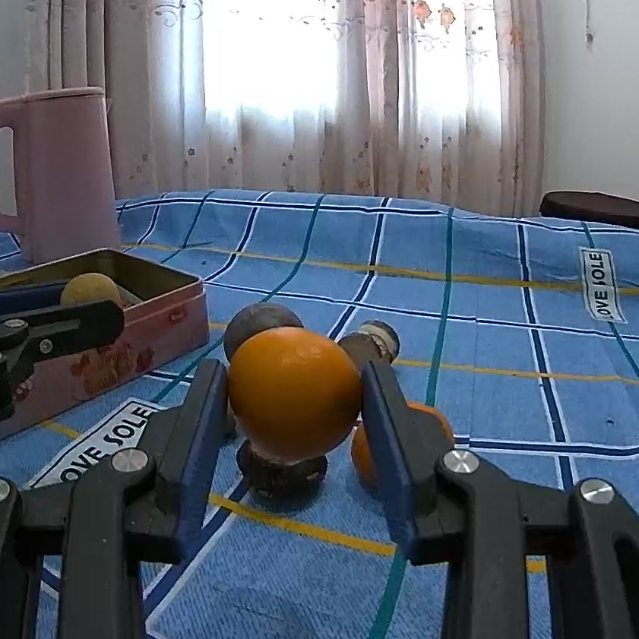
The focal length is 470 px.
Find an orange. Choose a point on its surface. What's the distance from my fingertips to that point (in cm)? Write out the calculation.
Where the fingertips would meet: at (293, 379), depth ≈ 12.9 cm
Orange: at (295, 387), depth ≈ 10.8 cm
Forward = object depth - fingertip depth = 10.8 - 12.9 = -2.1 cm
Right of the fingertips ≈ 0.0 cm
Down from the fingertips ≈ -0.4 cm
Distance = sqrt(forward^2 + right^2 + down^2) = sqrt((-2.1)^2 + 0.0^2 + (-0.4)^2) = 2.1 cm
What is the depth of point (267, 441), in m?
0.110
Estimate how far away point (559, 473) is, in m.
0.180
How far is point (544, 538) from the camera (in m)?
0.061
